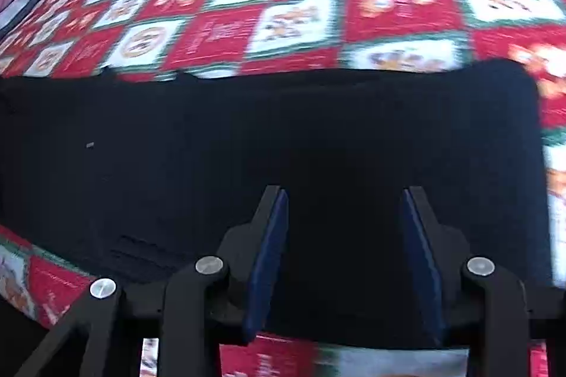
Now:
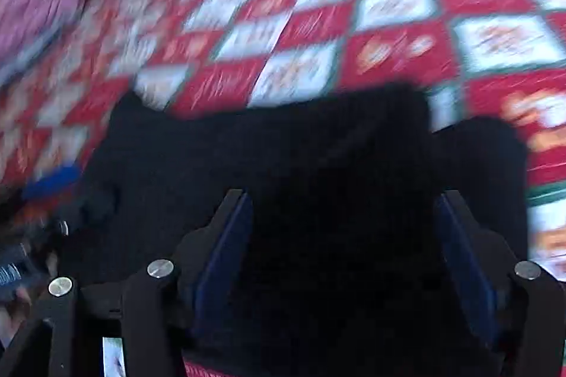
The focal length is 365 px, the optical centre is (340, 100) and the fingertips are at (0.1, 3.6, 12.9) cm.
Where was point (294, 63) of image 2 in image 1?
[295, 10]
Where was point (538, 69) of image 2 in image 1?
[540, 24]
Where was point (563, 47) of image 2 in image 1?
[563, 7]
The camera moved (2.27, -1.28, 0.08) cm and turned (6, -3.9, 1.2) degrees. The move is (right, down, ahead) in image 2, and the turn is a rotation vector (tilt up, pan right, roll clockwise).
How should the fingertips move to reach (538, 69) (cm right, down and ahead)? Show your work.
In image 1: (540, 24)
Lens distortion: too large to triangulate
Depth ≈ 23.6 cm
Right of the camera ≈ 14.3 cm
Down from the camera ≈ -2.3 cm
From the fingertips = (right, down, depth) - fingertips = (14.3, -2.3, 23.6) - (0.1, 3.6, 12.9) = (14.2, -5.9, 10.7) cm
Between the fingers? no
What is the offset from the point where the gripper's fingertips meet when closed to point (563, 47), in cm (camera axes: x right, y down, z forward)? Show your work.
In image 1: (563, 7)
Lens distortion: too large to triangulate
Depth ≈ 24.9 cm
Right of the camera ≈ 17.7 cm
Down from the camera ≈ -4.3 cm
From the fingertips = (right, down, depth) - fingertips = (17.7, -4.3, 24.9) - (0.1, 3.6, 12.9) = (17.6, -7.9, 12.0) cm
Between the fingers? no
